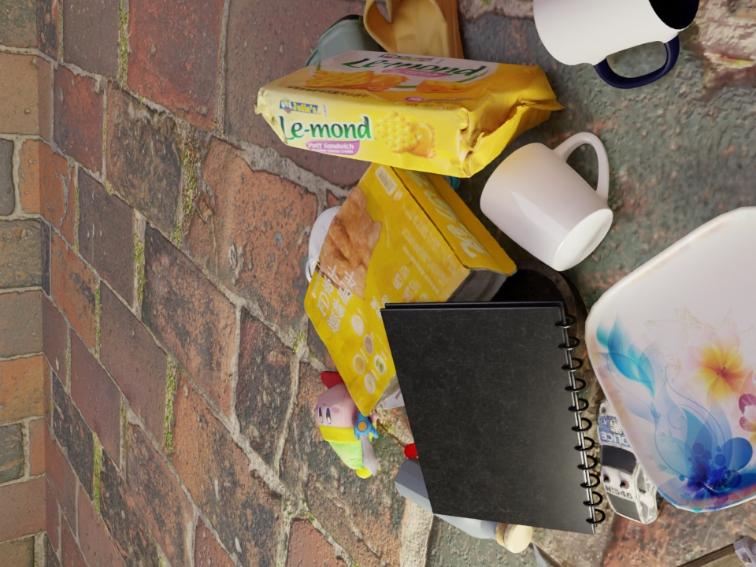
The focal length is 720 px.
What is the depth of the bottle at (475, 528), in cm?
76.2
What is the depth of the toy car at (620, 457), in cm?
60.6
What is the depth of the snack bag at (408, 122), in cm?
65.7
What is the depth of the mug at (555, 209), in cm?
62.7
